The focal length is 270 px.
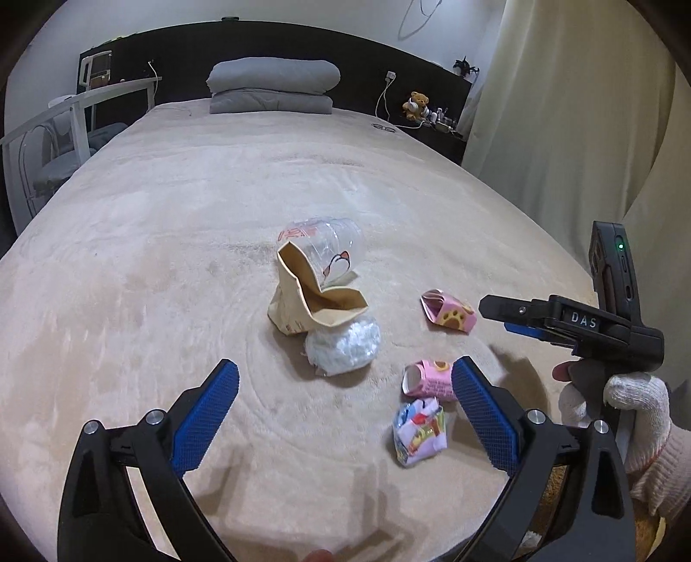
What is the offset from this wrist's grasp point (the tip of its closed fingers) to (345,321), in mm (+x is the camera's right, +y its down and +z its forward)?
(0, -11, 58)

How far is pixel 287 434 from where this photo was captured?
18.0 centimetres

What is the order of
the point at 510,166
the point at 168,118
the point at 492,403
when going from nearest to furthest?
the point at 492,403
the point at 168,118
the point at 510,166

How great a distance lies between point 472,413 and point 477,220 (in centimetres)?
59.5

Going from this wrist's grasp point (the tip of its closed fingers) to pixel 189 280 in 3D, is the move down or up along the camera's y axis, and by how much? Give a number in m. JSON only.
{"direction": "up", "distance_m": 0.043}

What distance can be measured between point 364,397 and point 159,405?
0.567ft

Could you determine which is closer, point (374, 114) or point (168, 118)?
point (168, 118)

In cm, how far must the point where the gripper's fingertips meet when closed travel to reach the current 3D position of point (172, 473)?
9.7

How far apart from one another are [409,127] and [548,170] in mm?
999

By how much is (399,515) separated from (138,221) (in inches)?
17.64

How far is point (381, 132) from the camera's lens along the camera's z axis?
1164 millimetres

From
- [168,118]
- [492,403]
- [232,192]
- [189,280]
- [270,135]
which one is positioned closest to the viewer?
[492,403]

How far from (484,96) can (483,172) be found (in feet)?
2.067

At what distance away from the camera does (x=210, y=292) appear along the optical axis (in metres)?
0.244

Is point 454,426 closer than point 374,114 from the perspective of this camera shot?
Yes

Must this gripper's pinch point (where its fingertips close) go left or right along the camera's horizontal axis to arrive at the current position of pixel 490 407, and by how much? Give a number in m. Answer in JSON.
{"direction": "right", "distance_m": 0.050}

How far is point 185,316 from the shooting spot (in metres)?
0.218

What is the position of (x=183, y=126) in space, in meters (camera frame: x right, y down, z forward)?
(-0.610, -0.606, 0.721)

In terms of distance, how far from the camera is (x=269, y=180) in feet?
1.413

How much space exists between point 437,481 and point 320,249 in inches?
9.28

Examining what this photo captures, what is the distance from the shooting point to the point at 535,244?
1.970 feet

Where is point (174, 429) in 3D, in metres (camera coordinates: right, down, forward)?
(-0.054, 0.044, 0.062)

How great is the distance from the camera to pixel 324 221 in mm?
268

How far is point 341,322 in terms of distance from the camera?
0.186 metres

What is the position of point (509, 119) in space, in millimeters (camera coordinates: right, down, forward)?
(1099, -1134, 1280)

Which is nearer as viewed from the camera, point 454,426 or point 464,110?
point 454,426

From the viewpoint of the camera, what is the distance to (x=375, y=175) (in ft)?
1.801
